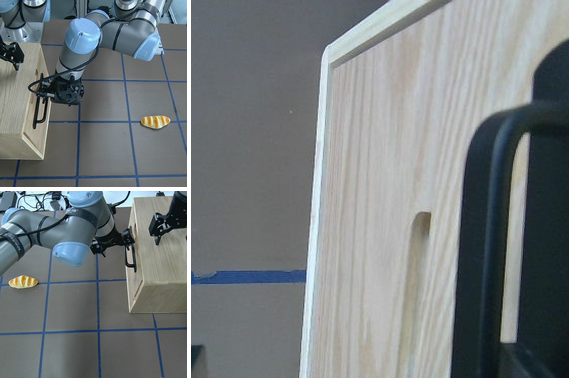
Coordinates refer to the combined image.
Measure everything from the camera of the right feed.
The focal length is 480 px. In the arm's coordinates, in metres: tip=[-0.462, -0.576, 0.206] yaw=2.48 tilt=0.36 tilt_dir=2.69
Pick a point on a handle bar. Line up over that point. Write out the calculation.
Handle bar: pixel (481, 306)
Where the gripper would land: (241, 264)
Error right in the image: about 0.024 m
Error up in the image: about 0.024 m, after correcting for the viewing angle (in raw pixels, the point is below the landing spot)
Image right, in the arm's axes = (cos(yaw), sin(yaw)) = (cos(2.48), sin(2.48)) = (-0.789, 0.614)
Image up, in the arm's axes = (-sin(yaw), cos(yaw)) = (-0.614, -0.789)
Move = error right * image right + error up * image up = 0.024 * (-0.789, 0.614) + 0.024 * (-0.614, -0.789) = (-0.034, -0.004) m
Goal = tip + move = (-0.462, -0.576) + (-0.034, -0.004) = (-0.496, -0.580) m
Length of the move = sqrt((-0.034)^2 + (-0.004)^2) = 0.034 m
Lined up before the move (within 0.02 m)? 0.034 >= 0.02, so no
